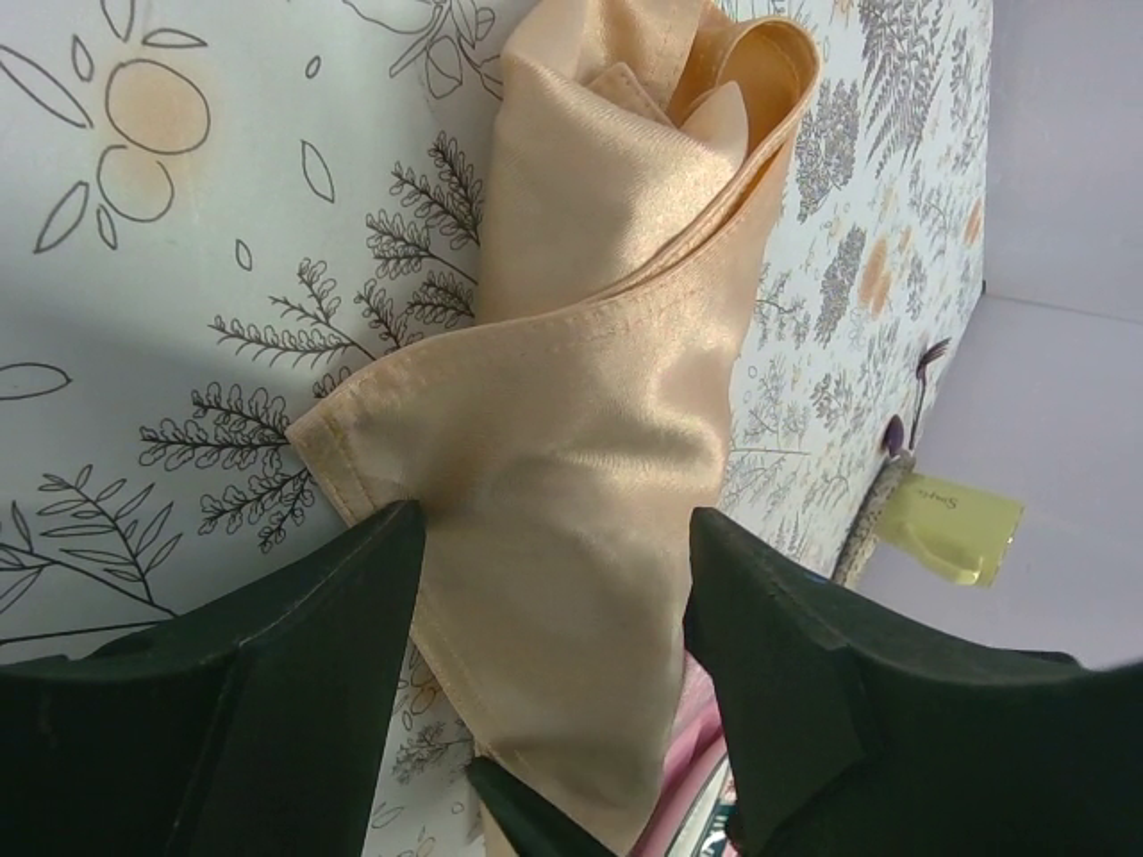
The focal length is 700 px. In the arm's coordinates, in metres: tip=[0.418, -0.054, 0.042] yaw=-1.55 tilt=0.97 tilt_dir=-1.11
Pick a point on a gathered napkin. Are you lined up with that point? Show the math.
Gathered napkin: pixel (558, 432)
Going straight down, the gripper lands at: (550, 519)
Offset right in the picture: about -0.001 m
Offset up in the picture: about 0.022 m
Picture right, in the arm's axes = (cos(yaw), sin(yaw)) = (cos(-1.55), sin(-1.55)) = (0.021, -1.000)
Picture up, in the arm's axes = (-sin(yaw), cos(yaw)) = (1.000, 0.021)
Move = offset right * picture right + offset up * picture up = -0.001 * (0.021, -1.000) + 0.022 * (1.000, 0.021) = (0.022, 0.001) m
New position = tip + move = (0.418, -0.054) + (0.022, 0.001) = (0.440, -0.053) m
Distance to move = sqrt(0.022^2 + 0.001^2) = 0.022 m
Lined up (within 0.02 m)? 0.022 >= 0.02, so no
